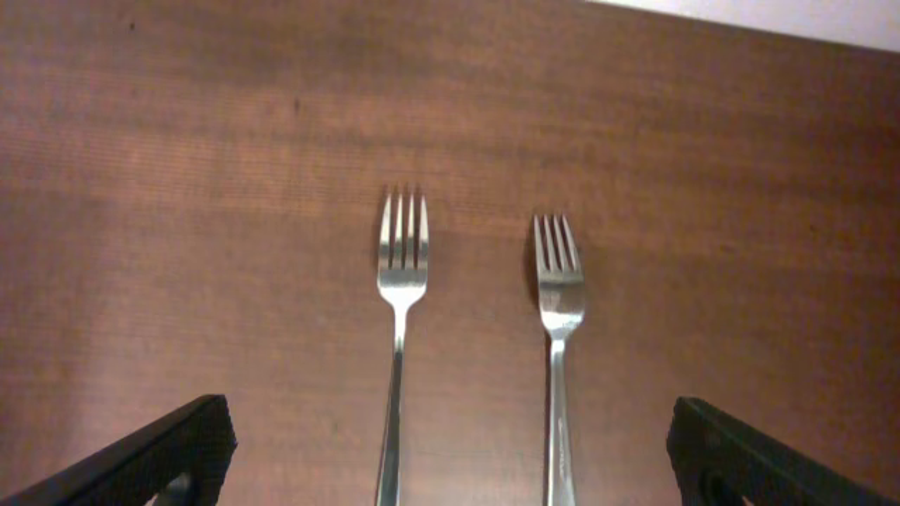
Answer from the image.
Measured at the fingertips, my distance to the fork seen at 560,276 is 17 centimetres.
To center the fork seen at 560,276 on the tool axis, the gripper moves 6 centimetres to the right and 5 centimetres down.
